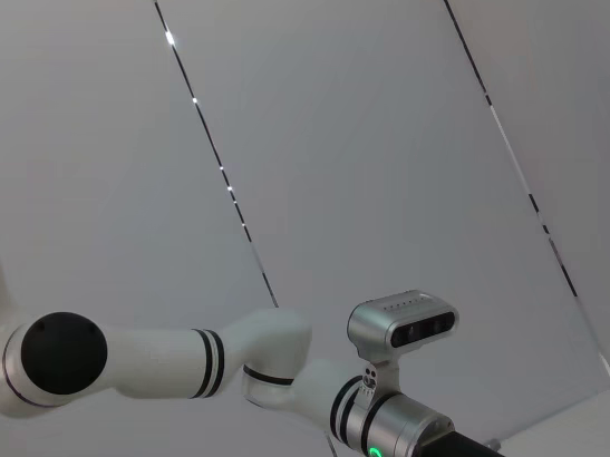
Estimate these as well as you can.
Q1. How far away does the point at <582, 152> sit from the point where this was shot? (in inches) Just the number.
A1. 34.1

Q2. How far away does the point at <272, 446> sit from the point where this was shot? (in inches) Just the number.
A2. 36.1

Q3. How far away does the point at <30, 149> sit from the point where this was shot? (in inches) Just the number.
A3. 35.2

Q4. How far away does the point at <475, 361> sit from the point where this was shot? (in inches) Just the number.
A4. 38.5

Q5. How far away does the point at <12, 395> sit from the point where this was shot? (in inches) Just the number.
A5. 19.1

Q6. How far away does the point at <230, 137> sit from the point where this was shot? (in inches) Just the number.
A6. 37.0

